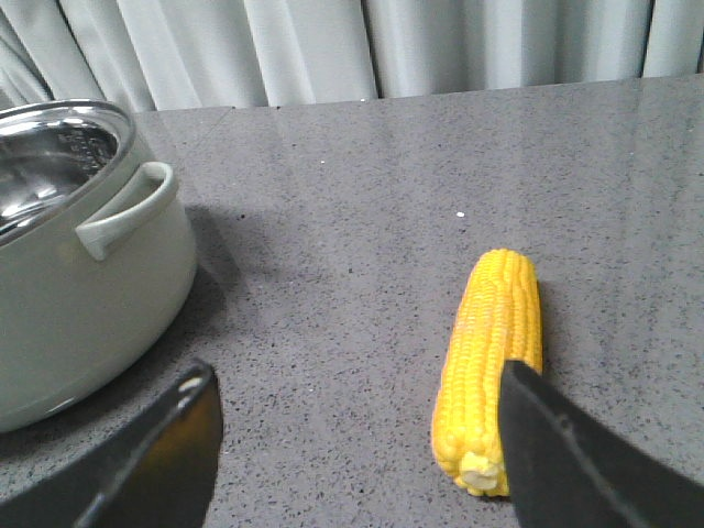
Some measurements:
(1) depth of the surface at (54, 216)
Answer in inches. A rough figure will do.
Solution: 12in
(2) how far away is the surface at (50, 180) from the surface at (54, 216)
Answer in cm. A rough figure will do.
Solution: 20cm
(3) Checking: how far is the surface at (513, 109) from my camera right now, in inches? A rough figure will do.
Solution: 23in
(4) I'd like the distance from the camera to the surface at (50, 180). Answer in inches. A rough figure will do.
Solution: 18in
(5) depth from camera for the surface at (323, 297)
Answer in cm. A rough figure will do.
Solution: 41cm
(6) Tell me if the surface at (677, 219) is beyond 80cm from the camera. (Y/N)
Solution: N
